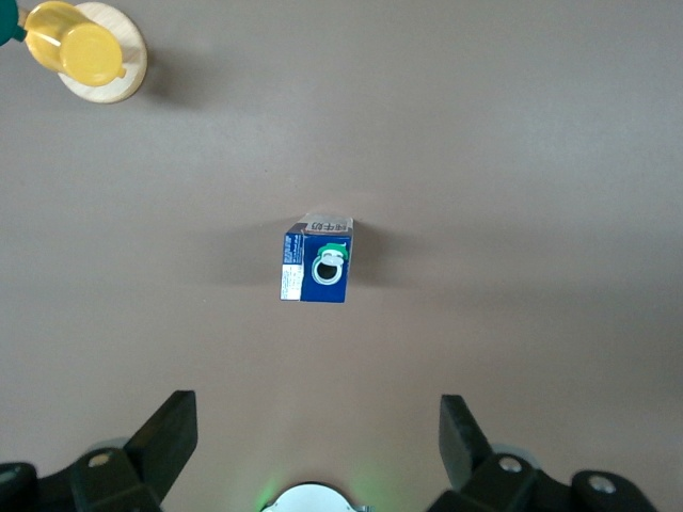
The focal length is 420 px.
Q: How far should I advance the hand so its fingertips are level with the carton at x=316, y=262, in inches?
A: Approx. 11.1 inches.
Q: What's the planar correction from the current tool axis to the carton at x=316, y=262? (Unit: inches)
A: The gripper should go 0.8 inches to the left and 1.4 inches up.
